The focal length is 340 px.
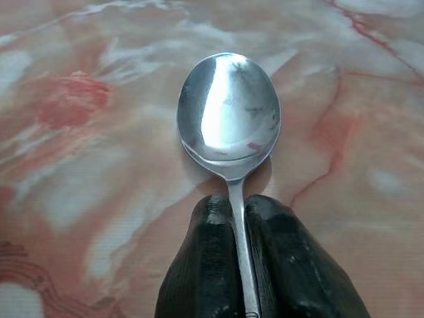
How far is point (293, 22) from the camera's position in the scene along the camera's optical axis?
0.666 ft

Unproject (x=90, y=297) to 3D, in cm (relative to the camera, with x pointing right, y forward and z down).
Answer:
(-3.6, 9.9, 4.2)

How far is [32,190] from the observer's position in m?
0.13

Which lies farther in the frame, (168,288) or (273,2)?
(273,2)

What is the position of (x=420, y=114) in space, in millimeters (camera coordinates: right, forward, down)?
(90, 147, -19)

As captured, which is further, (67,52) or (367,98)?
(67,52)

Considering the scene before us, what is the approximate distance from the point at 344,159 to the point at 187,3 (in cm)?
15.3

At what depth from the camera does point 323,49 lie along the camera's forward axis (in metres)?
0.18

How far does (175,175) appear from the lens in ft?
0.42

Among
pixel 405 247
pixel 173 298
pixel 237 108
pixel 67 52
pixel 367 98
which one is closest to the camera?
pixel 173 298

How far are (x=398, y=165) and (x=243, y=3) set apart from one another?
0.486 feet

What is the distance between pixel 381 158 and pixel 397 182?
0.039 ft

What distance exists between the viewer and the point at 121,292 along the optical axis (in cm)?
9.9

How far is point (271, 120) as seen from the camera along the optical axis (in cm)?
13.1

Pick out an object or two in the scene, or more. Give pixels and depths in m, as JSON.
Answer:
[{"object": "metal spoon", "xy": [229, 109], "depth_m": 0.129}]

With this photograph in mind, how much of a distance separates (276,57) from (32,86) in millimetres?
126

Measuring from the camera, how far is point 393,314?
0.09 meters

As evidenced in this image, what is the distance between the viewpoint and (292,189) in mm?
121
